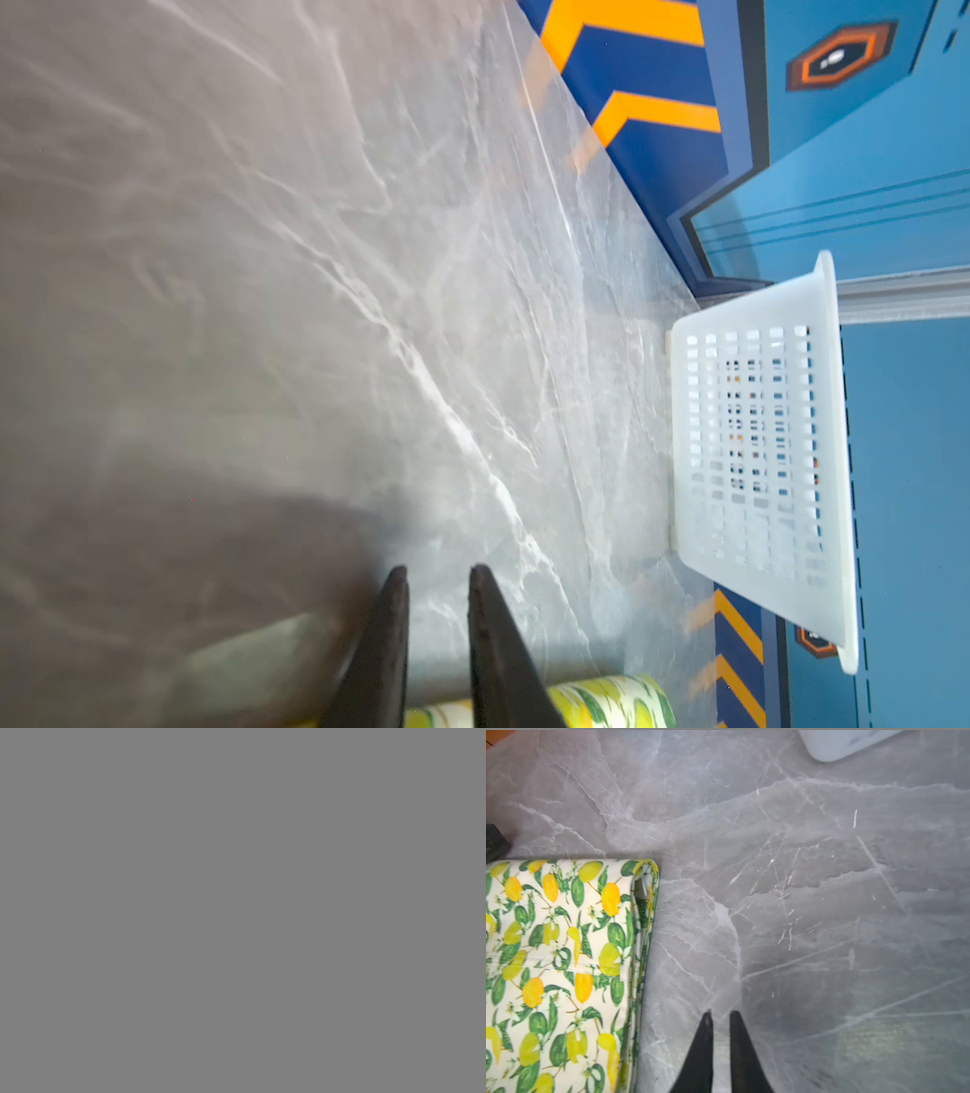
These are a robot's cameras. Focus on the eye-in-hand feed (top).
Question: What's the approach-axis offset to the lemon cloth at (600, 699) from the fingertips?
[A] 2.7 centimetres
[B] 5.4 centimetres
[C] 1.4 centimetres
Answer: A

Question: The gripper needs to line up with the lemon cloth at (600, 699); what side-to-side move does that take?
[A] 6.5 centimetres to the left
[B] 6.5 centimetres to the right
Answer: B

